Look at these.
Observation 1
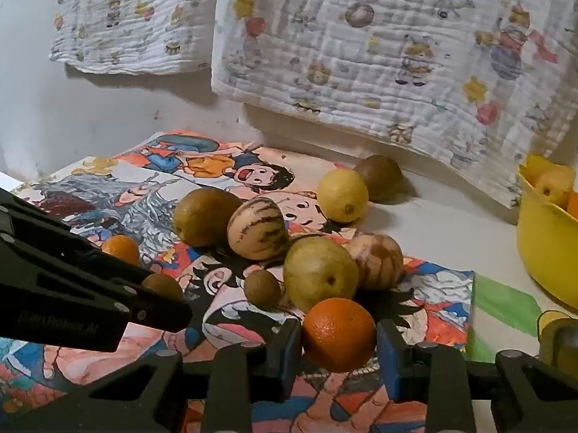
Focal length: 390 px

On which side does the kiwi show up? Right
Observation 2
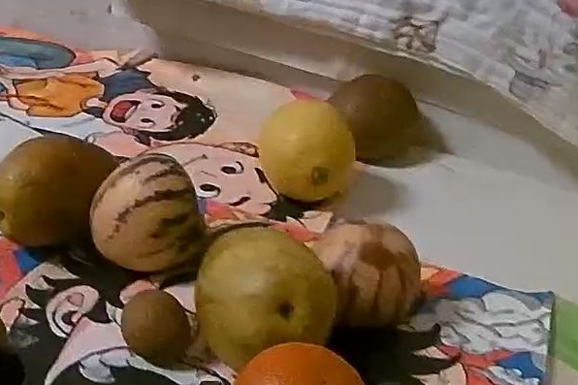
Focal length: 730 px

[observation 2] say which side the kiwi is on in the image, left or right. Right
